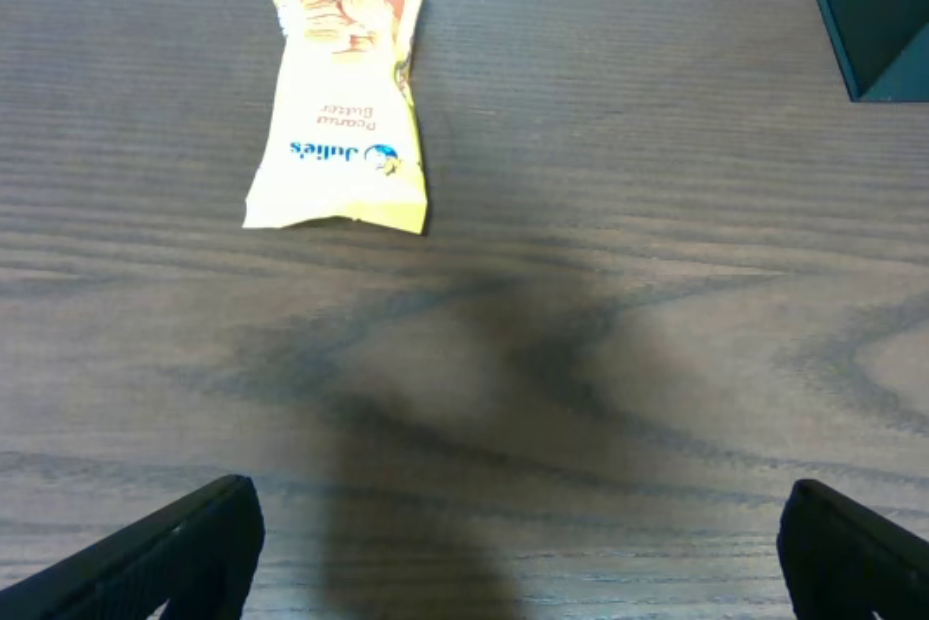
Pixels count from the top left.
### How far are the tips of the gripper jaws from the yellow packet?
15.4 cm

